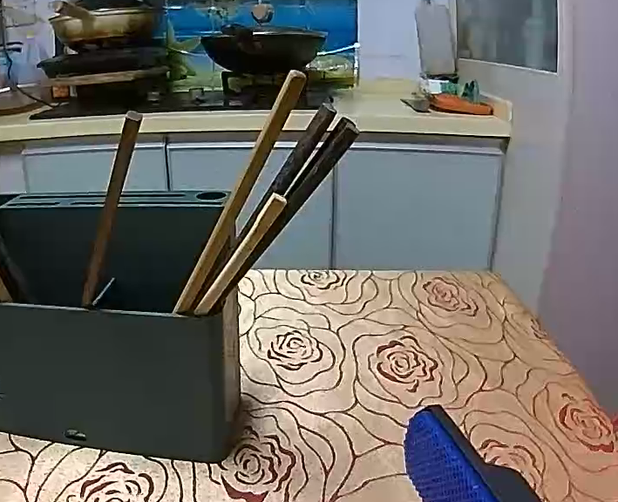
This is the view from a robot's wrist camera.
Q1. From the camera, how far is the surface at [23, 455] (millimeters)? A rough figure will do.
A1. 314

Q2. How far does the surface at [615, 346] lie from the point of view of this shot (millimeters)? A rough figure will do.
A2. 975

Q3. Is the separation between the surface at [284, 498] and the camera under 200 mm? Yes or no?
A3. no

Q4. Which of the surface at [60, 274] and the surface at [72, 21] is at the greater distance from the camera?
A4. surface at [72, 21]

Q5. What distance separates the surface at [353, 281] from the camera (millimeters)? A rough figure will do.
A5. 596

